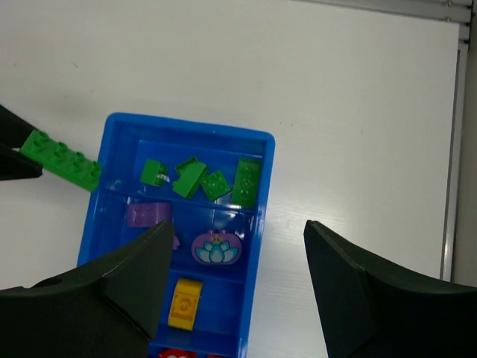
How far apart are the jaw tips and the yellow brick at (186, 297)?
[1] 6.2 in
[2] 10.3 in
2

Should the TCP slide left or right to align with the green brick at (67, 163)?
[1] right
[2] left
2

Along the approach vector, what's the offset from the TCP to the green brick at (67, 163)?
[1] 2.2 in
[2] 3.8 in
[3] 1.2 in
2

